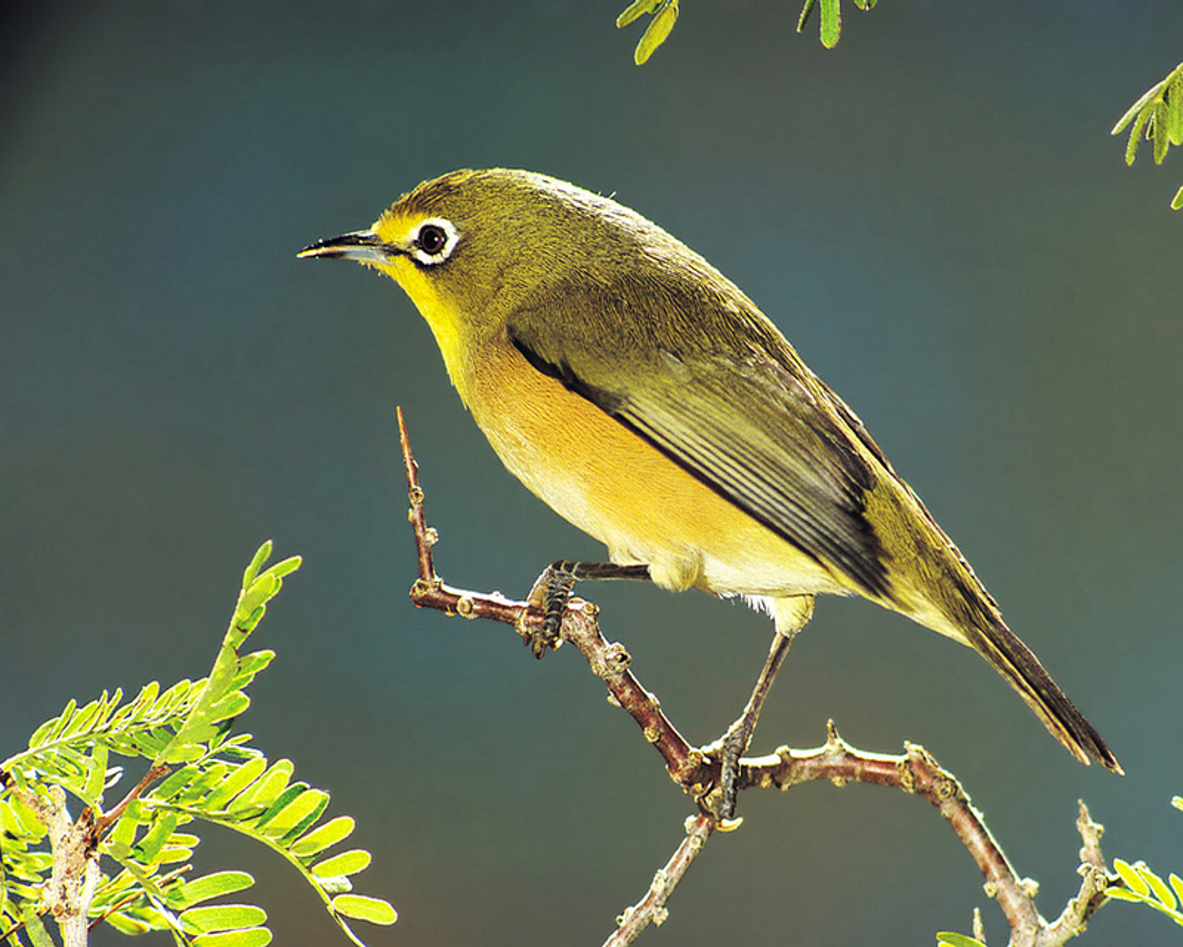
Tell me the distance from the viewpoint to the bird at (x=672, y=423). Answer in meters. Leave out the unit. 0.190
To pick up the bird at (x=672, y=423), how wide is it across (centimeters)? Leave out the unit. 4.8
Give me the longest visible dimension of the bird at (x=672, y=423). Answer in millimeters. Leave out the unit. 108
